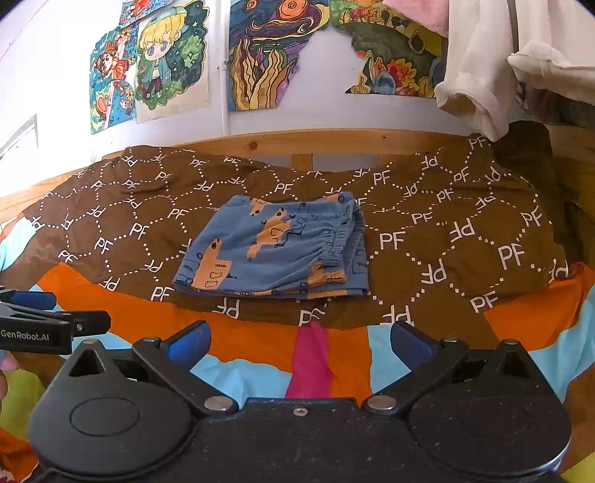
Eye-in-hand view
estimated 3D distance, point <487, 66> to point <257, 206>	37.2 centimeters.
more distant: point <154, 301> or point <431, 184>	Point <431, 184>.
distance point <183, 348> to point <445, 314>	24.2 centimeters.
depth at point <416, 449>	3.9 centimeters.
